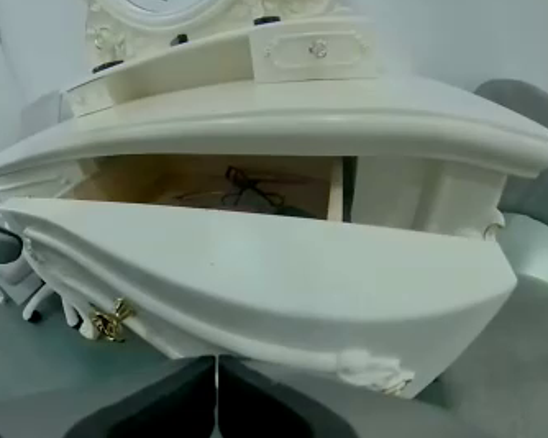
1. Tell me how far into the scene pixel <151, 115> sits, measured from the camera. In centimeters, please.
21.8 cm
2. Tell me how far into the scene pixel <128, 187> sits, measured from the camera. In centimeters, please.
33.2 cm
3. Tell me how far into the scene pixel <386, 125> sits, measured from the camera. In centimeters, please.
15.1 cm
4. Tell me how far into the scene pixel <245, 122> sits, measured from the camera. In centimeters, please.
16.8 cm
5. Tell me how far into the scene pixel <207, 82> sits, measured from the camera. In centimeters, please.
52.8 cm
